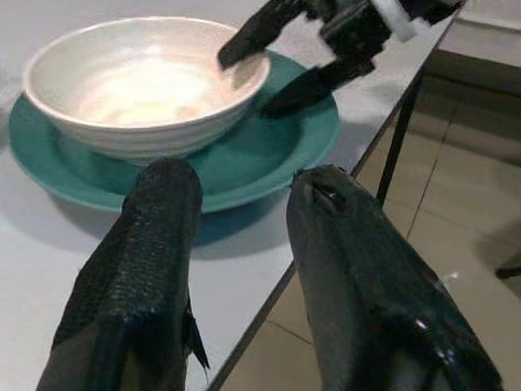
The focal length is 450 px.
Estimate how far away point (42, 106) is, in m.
0.264
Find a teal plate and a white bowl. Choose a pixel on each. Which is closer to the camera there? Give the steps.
Teal plate: at (254, 161), depth: about 30.5 cm
White bowl: at (138, 87), depth: about 35.0 cm
Comparison: 30.5 < 35.0
Closer to the camera: teal plate
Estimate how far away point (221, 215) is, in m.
0.274
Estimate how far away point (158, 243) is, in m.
0.066
